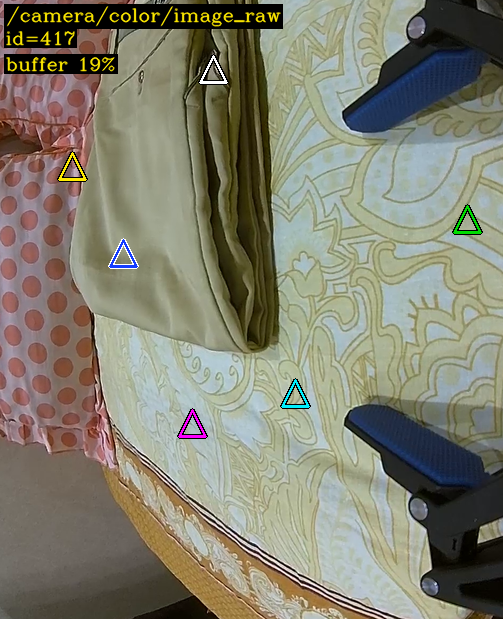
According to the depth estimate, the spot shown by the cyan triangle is 14.5 centimetres from the camera.
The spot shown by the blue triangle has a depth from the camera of 23.3 centimetres.
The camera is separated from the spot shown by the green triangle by 8.2 centimetres.
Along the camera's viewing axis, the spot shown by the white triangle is 12.7 centimetres out.
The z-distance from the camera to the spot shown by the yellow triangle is 38.1 centimetres.
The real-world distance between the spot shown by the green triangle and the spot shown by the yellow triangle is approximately 47.2 centimetres.
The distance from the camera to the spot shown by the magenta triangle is 22.1 centimetres.
